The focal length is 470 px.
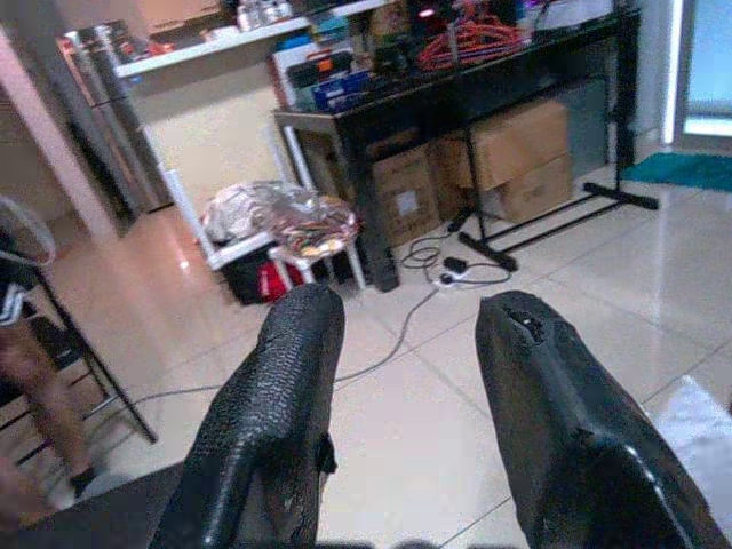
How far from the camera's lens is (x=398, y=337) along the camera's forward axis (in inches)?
59.21

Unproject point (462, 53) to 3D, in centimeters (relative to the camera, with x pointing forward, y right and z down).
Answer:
(150.5, 28.9, -71.4)

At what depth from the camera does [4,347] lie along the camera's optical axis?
1.031 meters

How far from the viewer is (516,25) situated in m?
1.653

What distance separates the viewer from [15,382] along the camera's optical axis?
1070mm

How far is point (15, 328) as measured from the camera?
3.442 feet

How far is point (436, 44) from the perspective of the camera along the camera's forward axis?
5.021 feet

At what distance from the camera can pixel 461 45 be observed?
1.499 metres

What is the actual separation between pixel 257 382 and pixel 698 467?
0.675m

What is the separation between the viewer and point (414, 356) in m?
1.408

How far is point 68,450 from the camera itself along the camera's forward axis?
1.208m

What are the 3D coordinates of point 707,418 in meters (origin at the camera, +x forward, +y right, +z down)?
(0.606, 0.432, 0.185)

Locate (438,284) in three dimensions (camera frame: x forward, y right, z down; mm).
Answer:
(1679, 235, 34)
